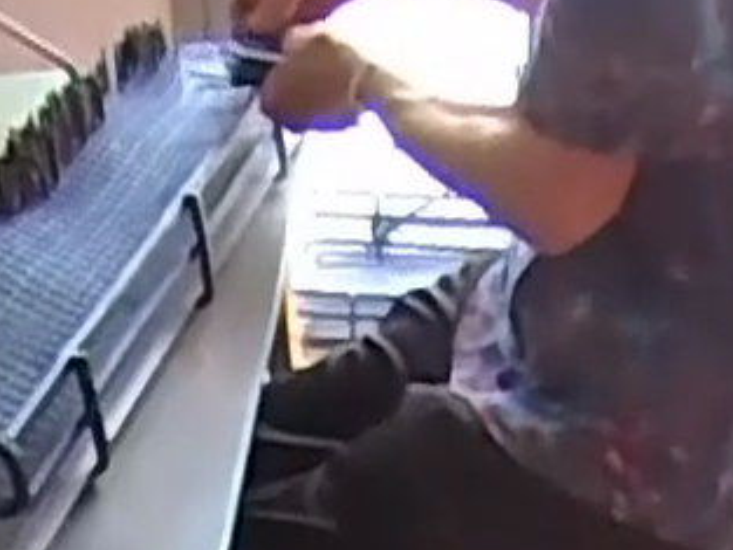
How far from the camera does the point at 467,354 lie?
114.3cm

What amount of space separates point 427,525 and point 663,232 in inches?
8.57

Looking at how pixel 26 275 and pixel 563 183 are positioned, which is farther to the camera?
pixel 26 275

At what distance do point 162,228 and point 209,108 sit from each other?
0.678 ft

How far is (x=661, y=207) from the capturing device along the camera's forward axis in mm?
892

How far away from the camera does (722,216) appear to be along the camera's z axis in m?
0.89

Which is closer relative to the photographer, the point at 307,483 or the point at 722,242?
the point at 722,242

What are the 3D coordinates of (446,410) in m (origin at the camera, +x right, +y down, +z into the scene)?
(0.048, 0.081, 0.998)

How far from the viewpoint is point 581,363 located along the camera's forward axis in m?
0.95

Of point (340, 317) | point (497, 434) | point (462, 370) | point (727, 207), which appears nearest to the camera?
point (727, 207)

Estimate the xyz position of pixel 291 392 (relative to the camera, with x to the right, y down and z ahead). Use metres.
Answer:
(-0.055, 0.086, 1.225)

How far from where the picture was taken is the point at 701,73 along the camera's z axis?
85.0cm

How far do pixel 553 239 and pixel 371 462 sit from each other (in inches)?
7.00

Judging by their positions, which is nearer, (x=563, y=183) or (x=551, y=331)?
(x=563, y=183)

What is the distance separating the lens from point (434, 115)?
3.152ft

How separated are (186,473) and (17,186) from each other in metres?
0.27

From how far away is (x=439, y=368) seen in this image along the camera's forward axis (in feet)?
4.01

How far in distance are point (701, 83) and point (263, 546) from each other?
14.86 inches

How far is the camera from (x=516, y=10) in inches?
53.91

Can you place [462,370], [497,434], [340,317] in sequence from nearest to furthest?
[497,434]
[462,370]
[340,317]

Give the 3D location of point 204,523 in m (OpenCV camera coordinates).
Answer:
(-0.086, 0.133, 0.889)

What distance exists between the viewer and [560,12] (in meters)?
0.87

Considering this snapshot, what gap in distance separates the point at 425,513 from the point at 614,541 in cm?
11.0
